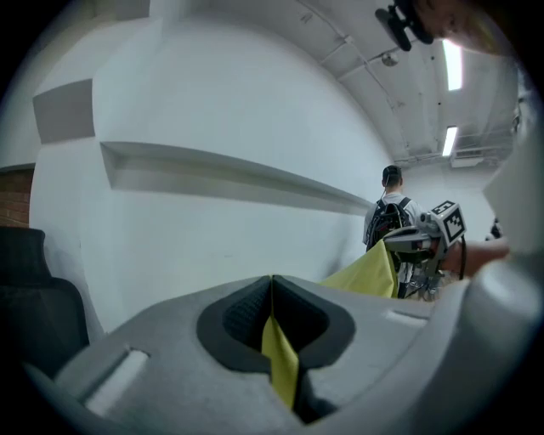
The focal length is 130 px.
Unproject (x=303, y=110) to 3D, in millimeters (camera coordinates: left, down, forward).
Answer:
(-208, -709, 698)

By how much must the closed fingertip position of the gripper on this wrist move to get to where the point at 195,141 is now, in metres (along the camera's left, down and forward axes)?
(0.290, -0.332, 0.287)

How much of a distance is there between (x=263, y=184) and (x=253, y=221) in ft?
0.71

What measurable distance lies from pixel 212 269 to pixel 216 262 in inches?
1.55

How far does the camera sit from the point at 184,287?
0.50 meters

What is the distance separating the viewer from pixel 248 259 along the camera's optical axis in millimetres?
674

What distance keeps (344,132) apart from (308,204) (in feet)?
2.72

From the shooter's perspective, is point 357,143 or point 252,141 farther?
point 357,143

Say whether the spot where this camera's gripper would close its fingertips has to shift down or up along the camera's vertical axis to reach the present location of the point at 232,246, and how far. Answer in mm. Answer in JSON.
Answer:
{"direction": "down", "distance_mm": 104}

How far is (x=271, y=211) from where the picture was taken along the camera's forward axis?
749 millimetres

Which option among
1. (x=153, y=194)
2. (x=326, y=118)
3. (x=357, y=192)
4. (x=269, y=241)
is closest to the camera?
(x=153, y=194)

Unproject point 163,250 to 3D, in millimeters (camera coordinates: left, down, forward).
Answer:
(484, 153, 465)

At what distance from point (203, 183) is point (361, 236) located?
1745 mm

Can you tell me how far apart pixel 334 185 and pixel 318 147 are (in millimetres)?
282

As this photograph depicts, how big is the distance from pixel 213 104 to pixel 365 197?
1.45 m

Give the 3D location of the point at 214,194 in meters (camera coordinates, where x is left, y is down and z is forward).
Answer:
(0.277, -0.103, 0.587)

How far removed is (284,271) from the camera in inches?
31.29

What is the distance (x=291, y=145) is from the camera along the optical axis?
0.64m

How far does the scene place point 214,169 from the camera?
0.58 meters

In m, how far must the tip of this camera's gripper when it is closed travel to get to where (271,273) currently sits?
0.70

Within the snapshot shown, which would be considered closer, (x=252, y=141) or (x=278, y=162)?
(x=252, y=141)

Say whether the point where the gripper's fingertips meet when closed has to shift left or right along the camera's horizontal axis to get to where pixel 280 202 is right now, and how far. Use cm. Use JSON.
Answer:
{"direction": "right", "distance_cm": 4.8}

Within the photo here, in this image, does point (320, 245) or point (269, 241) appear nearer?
point (269, 241)

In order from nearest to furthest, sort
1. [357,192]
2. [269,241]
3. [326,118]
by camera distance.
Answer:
[269,241] < [326,118] < [357,192]

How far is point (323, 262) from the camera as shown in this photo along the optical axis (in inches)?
39.44

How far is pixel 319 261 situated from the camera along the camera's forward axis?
3.190 ft

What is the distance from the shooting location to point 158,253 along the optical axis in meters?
0.45
